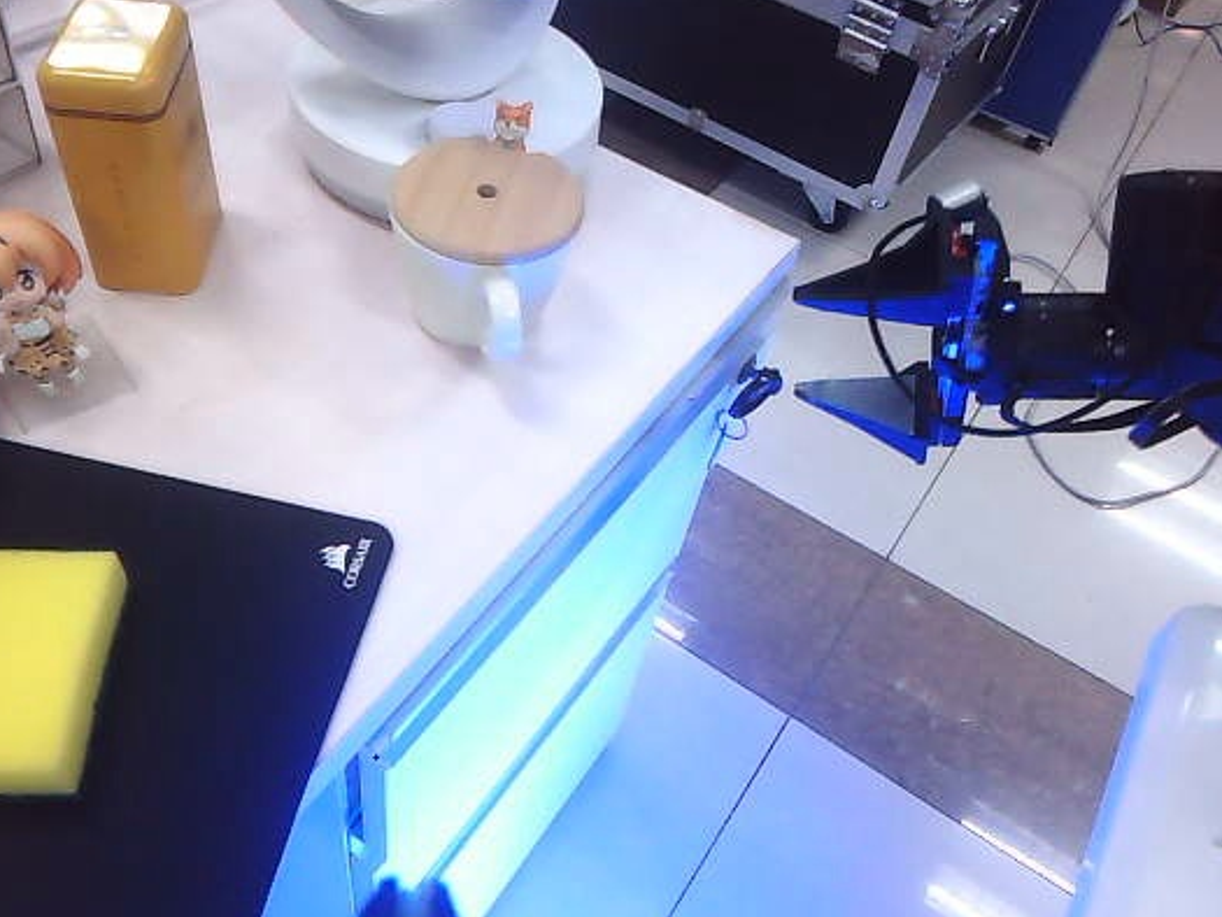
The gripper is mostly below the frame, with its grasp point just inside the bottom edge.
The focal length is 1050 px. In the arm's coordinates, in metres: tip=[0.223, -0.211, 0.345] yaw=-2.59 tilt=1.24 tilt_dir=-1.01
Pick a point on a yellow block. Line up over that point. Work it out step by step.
Yellow block: pixel (3, 671)
Where the gripper would land: below the image
Gap right in the image ~ -0.190 m
Gap up in the image ~ 0.183 m
Image right, in the arm's axes = (cos(yaw), sin(yaw)) = (cos(-2.59), sin(-2.59)) = (-0.852, -0.524)
Image up, in the arm's axes = (-sin(yaw), cos(yaw)) = (0.524, -0.852)
Move = gap right * image right + gap up * image up = -0.190 * (-0.852, -0.524) + 0.183 * (0.524, -0.852) = (0.258, -0.056) m
New position = tip + move = (0.223, -0.211) + (0.258, -0.056) = (0.481, -0.267) m
Distance to move = sqrt(0.258**2 + (-0.056)**2) = 0.264 m
Lined up already (within 0.02 m)? 0.264 >= 0.02, so no
